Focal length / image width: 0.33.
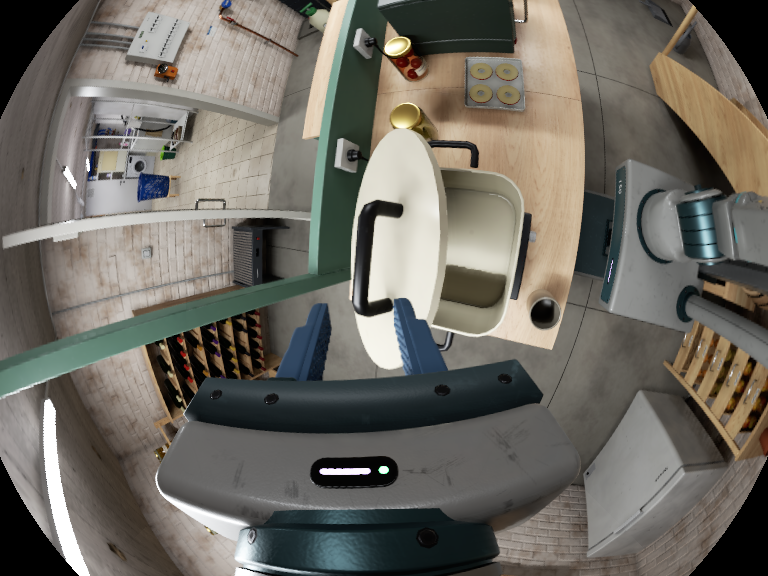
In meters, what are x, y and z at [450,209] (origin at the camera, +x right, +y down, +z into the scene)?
(0.167, -0.197, 0.599)

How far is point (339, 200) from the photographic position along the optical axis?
680mm

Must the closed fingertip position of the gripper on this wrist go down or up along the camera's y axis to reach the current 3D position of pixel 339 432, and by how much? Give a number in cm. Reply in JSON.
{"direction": "down", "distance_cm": 2.0}

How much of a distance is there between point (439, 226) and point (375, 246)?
11.8cm

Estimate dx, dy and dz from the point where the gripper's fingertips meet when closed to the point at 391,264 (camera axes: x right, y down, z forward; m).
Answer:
(0.022, -0.041, 0.098)

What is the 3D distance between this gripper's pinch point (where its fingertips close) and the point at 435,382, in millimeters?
97

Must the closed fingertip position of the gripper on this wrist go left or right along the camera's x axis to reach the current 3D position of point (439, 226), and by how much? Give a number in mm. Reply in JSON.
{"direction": "right", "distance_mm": 60}

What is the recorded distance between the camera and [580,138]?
0.462 meters

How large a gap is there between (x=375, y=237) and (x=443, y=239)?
0.394 feet

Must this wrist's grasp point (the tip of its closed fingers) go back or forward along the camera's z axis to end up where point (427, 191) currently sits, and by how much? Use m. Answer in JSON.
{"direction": "forward", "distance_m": 0.048}

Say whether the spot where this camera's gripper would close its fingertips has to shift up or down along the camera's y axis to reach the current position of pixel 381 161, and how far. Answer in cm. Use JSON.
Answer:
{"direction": "up", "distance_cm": 18.4}

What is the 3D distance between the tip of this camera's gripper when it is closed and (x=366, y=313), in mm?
79

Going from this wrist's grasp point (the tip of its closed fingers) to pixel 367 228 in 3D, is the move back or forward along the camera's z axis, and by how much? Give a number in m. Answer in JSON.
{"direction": "forward", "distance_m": 0.053}

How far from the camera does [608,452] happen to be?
102.8cm

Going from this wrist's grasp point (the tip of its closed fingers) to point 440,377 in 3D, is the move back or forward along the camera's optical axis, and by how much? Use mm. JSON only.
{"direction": "back", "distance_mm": 90}

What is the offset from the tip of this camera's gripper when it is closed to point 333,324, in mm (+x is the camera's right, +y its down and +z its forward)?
(-404, 286, 1891)

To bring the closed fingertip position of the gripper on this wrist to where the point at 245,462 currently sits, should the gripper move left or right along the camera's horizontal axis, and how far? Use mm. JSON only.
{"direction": "left", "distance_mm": 18}

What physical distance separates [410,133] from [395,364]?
264 mm

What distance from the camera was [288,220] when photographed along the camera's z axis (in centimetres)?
207.8

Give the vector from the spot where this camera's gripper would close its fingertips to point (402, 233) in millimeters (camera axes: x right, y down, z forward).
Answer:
(32, -70, 80)
